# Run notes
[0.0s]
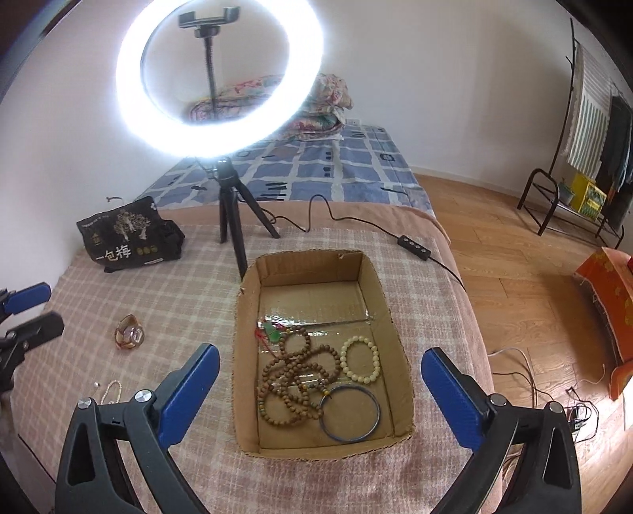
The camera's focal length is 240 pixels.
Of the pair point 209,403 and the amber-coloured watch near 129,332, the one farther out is the amber-coloured watch near 129,332.
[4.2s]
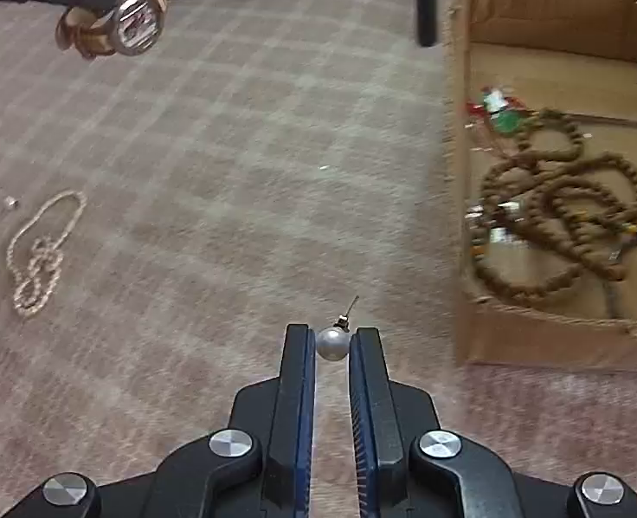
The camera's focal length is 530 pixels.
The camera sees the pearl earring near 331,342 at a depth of 12.8 cm.
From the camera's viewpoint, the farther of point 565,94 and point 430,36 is point 430,36.
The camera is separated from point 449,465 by 7.3 cm.
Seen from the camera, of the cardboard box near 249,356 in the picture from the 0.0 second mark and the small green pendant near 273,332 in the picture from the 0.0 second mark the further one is the small green pendant.
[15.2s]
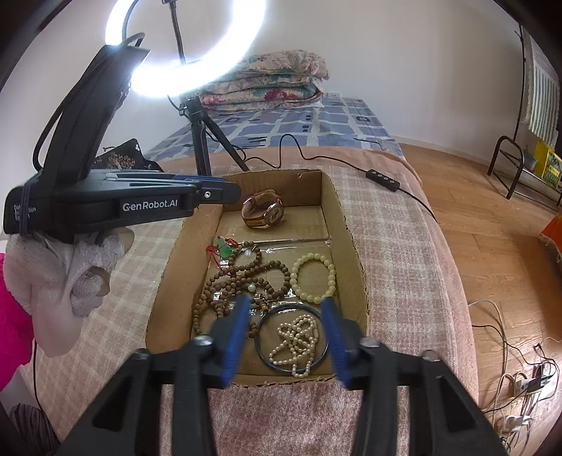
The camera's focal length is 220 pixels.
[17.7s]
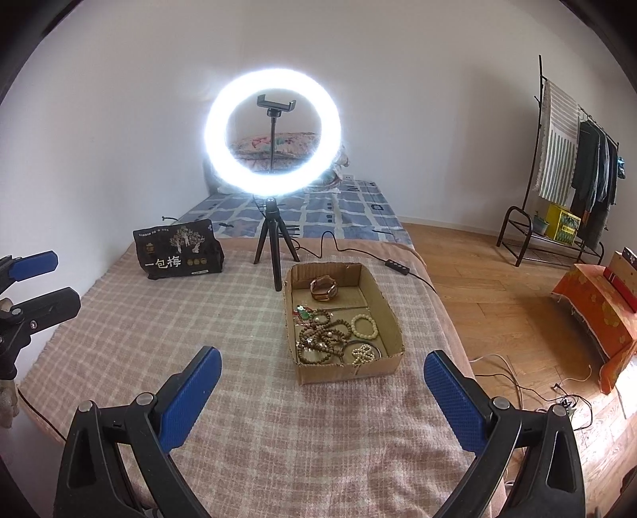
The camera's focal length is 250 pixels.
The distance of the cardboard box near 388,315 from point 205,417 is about 34.4 cm.
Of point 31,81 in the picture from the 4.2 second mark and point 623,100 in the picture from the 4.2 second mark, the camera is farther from point 31,81 in the picture from the 4.2 second mark.
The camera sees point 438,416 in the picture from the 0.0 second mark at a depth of 23.6 cm.
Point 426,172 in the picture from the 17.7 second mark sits 160.2 cm from the camera.
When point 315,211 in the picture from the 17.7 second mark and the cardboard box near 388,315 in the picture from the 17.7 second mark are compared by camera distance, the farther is point 315,211 in the picture from the 17.7 second mark.
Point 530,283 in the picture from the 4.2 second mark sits 23.3 cm from the camera.
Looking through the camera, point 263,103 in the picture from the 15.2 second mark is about 93.3 cm away.
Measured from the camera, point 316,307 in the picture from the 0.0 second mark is 34.8 cm away.
